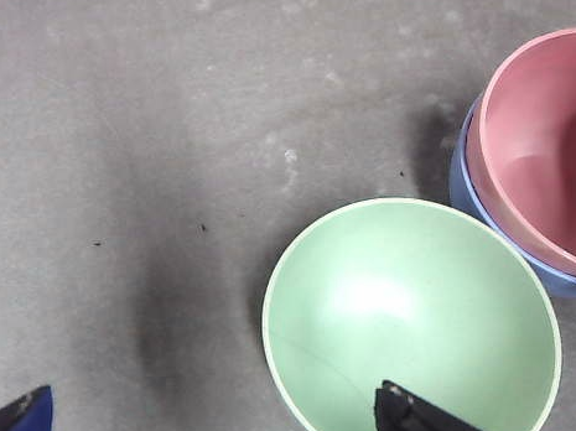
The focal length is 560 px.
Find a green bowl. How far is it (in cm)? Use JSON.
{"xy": [399, 290], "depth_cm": 35.3}
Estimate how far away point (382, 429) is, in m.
0.129
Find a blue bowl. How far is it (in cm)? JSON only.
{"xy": [565, 286], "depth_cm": 31.2}
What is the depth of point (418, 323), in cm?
34.7
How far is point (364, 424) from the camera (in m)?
0.312
